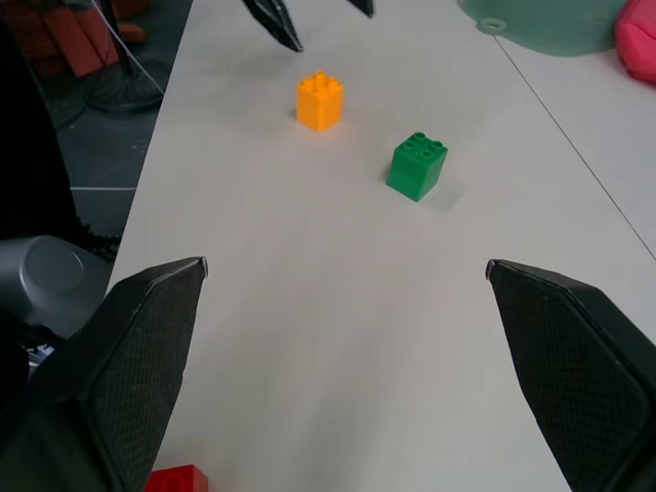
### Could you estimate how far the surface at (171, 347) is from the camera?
About 0.079 meters.

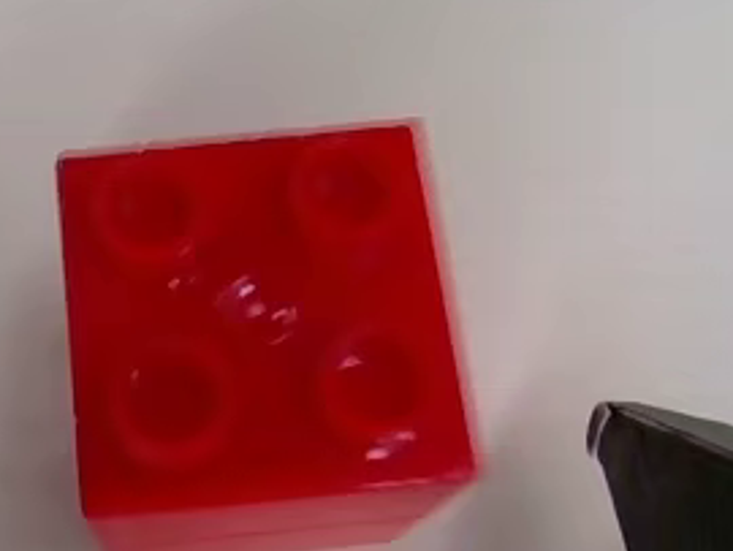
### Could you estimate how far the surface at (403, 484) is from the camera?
About 0.089 meters.

